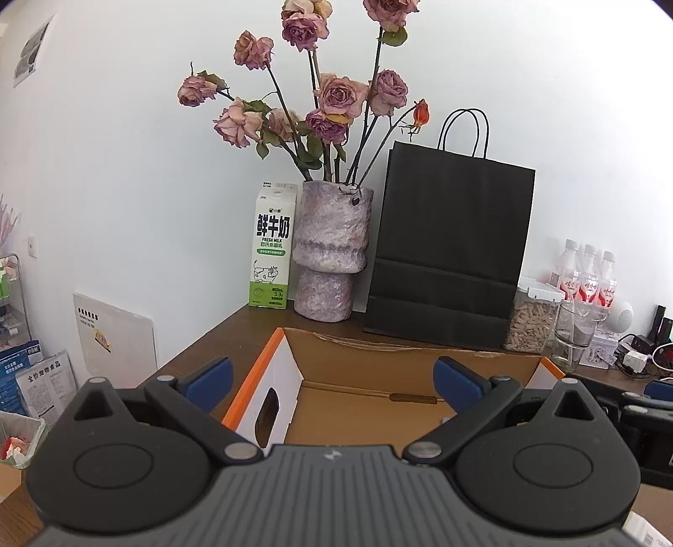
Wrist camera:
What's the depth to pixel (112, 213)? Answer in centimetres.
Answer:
About 73.9 centimetres
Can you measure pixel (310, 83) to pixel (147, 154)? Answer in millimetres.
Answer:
About 462 millimetres
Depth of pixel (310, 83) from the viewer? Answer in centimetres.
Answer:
About 57.3 centimetres
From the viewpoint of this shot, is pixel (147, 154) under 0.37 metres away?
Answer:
No
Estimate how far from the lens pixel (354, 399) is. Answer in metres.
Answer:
About 0.343 metres
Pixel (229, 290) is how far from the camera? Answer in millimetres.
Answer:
About 715 millimetres
